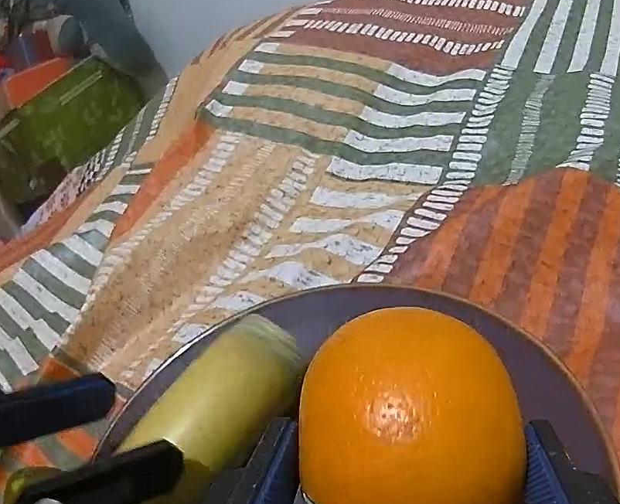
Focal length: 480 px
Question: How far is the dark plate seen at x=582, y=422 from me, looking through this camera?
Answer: roughly 0.112 metres

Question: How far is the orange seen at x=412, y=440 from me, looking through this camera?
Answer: roughly 0.087 metres

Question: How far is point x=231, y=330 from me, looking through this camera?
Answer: roughly 0.173 metres

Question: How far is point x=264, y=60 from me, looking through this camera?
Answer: roughly 0.367 metres

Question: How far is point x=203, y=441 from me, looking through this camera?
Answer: roughly 0.144 metres

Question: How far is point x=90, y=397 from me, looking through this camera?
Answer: roughly 0.151 metres

